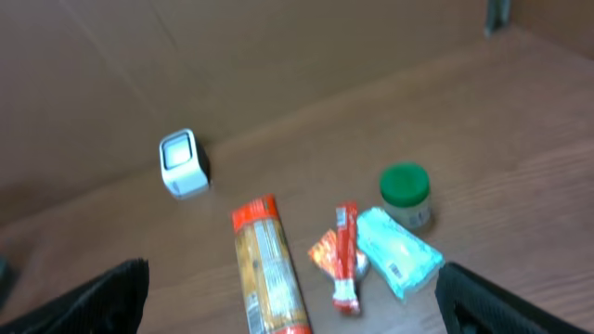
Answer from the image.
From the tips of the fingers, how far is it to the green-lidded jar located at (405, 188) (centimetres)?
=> Roughly 34.0 cm
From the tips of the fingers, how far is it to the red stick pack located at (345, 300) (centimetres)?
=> Roughly 32.2 cm
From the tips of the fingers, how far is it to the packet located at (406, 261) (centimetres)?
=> Roughly 34.8 cm
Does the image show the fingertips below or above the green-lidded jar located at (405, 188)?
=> Below
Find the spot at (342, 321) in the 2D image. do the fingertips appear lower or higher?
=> Higher
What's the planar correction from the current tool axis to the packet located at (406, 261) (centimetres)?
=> Right by 14.7 cm, down by 20.8 cm
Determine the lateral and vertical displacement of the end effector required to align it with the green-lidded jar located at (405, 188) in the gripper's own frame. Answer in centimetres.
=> Right by 14.6 cm, down by 12.3 cm
